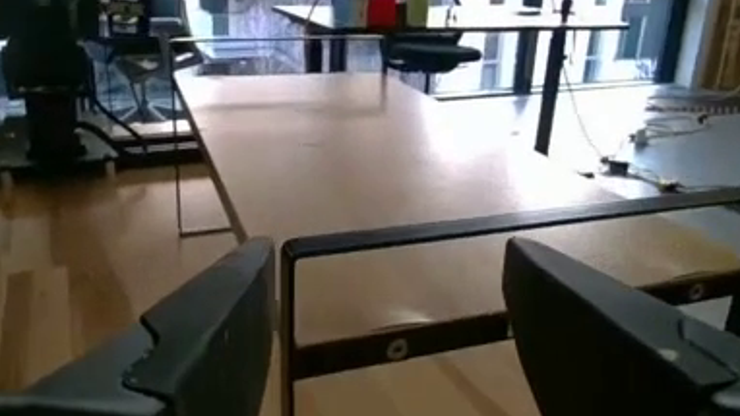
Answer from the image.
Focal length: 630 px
How distant is point (x=514, y=95) from point (x=208, y=310), in m? Roughly is fine. Digits only.
=> 4.2
Let me know the depth of point (x=723, y=10). I need it in m. Roughly is fine. Digits only.
=> 4.7
How far off is point (x=684, y=88) from whoever took this picture, in m? Roughly is fine. Digits only.
=> 4.9
